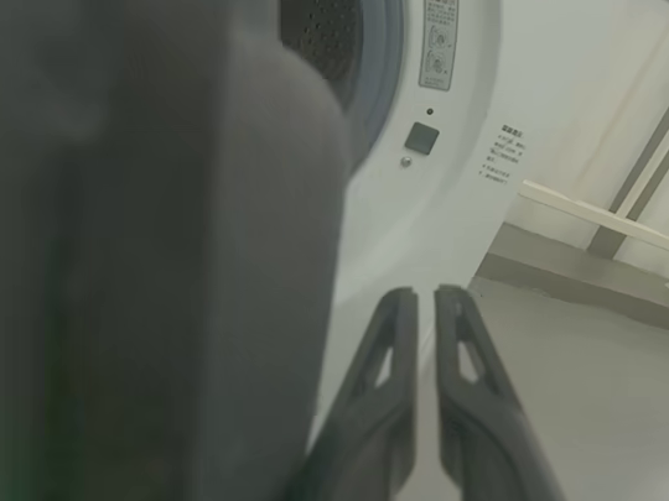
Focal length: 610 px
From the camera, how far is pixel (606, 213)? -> 157.8 centimeters.
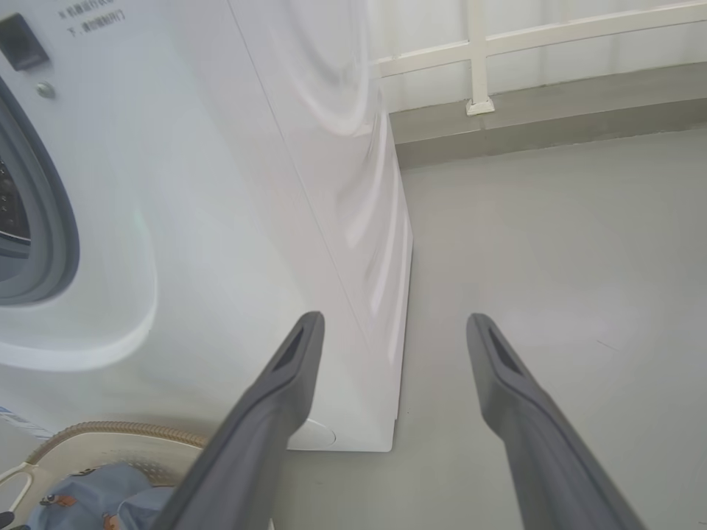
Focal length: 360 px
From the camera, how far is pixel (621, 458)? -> 35.0 centimeters.
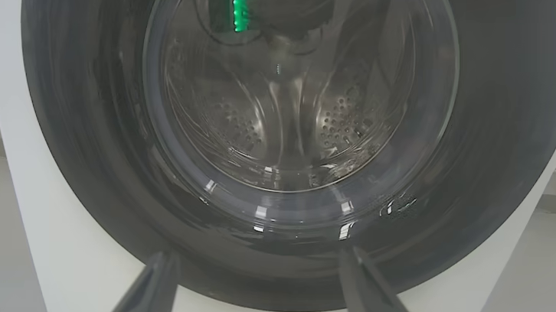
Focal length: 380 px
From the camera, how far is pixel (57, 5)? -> 31.9 centimeters.
